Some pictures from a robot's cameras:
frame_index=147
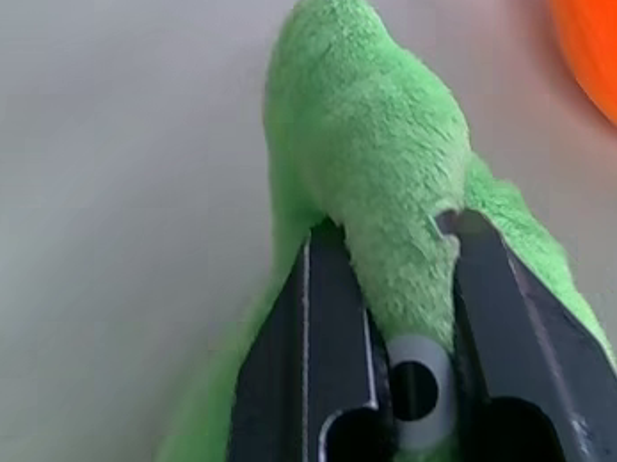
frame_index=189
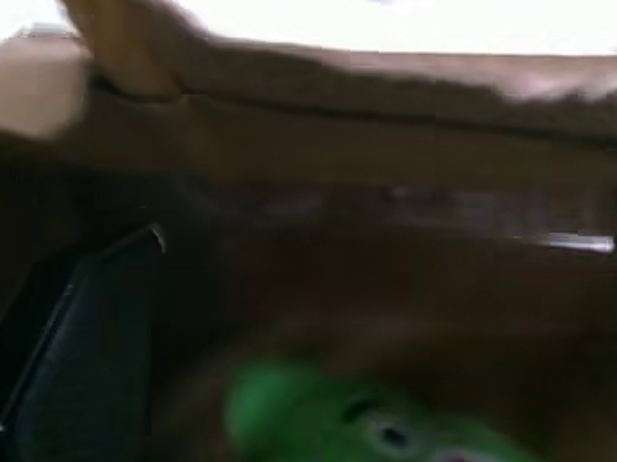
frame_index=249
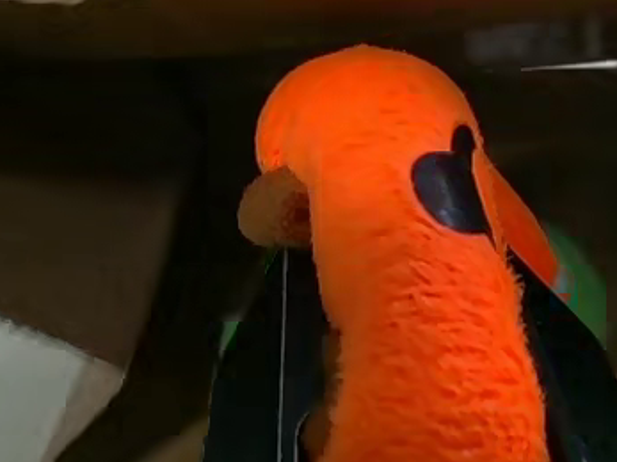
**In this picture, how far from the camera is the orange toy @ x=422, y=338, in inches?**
It's about 2.4 in away.

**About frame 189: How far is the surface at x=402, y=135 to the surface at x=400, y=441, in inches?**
Best guess: 3.1 in.

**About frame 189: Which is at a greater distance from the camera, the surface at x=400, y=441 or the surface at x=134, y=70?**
Farther: the surface at x=400, y=441

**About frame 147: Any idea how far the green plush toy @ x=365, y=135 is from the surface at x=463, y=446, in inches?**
~1.5 in

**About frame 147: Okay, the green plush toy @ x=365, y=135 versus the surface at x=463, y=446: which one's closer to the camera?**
The nearer one is the surface at x=463, y=446.

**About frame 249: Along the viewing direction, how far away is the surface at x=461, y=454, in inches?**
The camera is 2.3 in from the surface at x=461, y=454.

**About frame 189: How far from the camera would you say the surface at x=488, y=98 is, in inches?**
Approximately 2.8 in.

